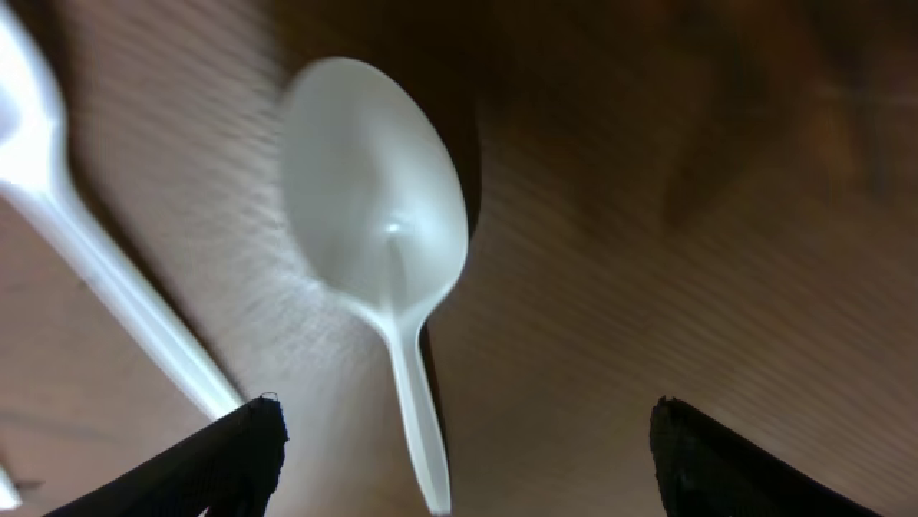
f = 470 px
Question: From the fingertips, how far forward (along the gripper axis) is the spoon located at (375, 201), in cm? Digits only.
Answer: 3.1

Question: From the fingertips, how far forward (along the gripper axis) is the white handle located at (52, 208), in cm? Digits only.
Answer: 3.0

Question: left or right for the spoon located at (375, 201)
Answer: left

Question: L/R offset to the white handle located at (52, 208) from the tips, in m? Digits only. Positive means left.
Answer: +0.094

